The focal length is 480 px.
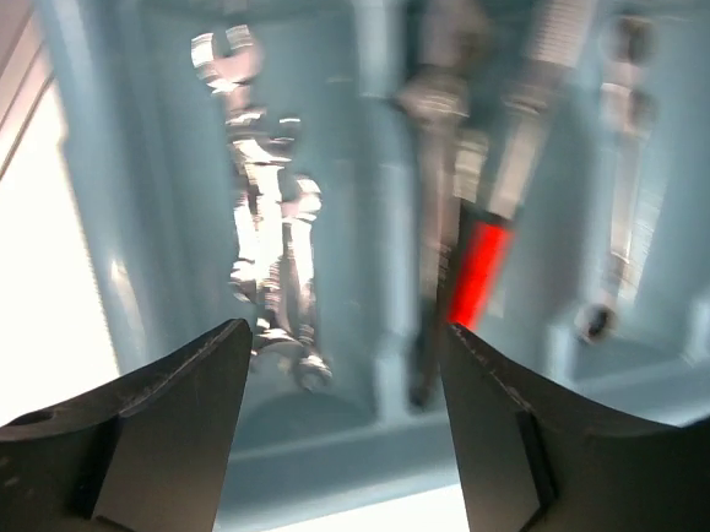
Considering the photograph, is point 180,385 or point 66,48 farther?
point 66,48

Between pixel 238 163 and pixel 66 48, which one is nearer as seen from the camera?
pixel 66 48

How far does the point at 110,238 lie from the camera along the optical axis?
0.667ft

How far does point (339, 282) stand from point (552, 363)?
0.509ft

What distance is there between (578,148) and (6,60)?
0.32 m

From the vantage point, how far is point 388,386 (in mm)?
299

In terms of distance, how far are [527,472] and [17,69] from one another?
31.2 cm

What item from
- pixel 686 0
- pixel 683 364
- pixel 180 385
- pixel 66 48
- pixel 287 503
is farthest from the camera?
pixel 683 364

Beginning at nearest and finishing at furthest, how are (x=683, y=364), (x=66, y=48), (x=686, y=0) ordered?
(x=66, y=48), (x=686, y=0), (x=683, y=364)

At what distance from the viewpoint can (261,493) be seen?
266mm

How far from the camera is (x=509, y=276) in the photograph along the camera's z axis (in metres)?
0.32

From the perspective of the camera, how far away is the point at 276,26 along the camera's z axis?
0.26 m

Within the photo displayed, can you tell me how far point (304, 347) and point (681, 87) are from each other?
0.987ft

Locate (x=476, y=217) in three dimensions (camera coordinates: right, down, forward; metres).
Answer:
(0.071, -0.028, 0.279)

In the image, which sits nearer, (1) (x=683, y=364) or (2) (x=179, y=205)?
(2) (x=179, y=205)

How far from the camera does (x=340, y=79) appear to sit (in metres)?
0.26

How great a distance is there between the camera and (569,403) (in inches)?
3.19

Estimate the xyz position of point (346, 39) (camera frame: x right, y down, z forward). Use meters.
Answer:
(-0.004, -0.116, 0.248)

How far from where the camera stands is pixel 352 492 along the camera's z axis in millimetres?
270

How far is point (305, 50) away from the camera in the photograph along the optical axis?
0.26 metres

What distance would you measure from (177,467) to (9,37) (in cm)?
27.3

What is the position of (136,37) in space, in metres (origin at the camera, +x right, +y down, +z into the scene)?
(-0.107, -0.112, 0.237)

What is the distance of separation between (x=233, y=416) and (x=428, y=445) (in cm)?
18.5
